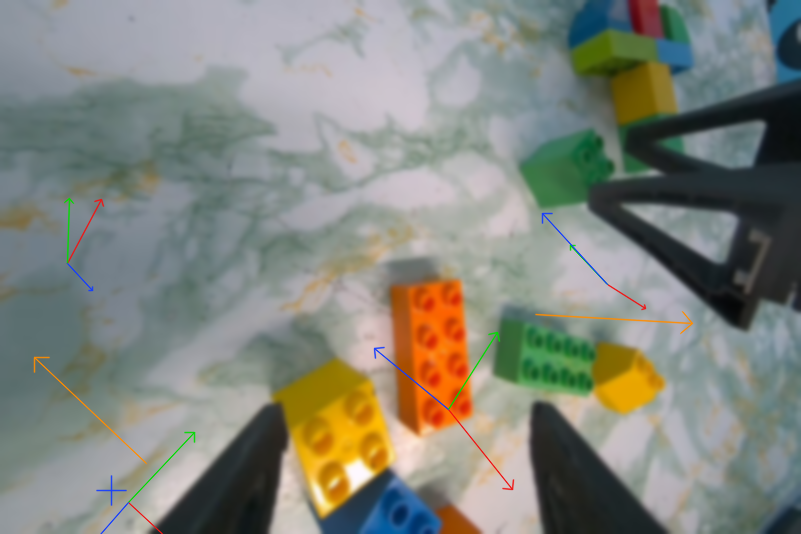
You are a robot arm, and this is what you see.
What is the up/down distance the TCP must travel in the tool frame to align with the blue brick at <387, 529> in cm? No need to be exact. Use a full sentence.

The gripper's vertical error to the blue brick at <387, 529>, expressed in its own frame, is 7 cm down.

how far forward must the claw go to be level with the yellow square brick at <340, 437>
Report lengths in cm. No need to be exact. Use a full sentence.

The approach depth from the fingertips to the yellow square brick at <340, 437> is about 2 cm.

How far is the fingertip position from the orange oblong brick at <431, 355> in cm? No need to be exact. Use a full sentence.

Distance from the claw tips to the orange oblong brick at <431, 355> is estimated at 9 cm.

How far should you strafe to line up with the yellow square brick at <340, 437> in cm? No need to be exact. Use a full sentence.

Lining my fingers up with the yellow square brick at <340, 437> takes a sideways move of 2 cm left.

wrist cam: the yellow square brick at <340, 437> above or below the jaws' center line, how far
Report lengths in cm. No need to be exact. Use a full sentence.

The vertical component of the yellow square brick at <340, 437>'s offset from the gripper axis, in the wrist image, is 4 cm down.

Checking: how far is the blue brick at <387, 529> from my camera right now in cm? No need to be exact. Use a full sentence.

Seen from the camera, the blue brick at <387, 529> lies at a depth of 14 cm.

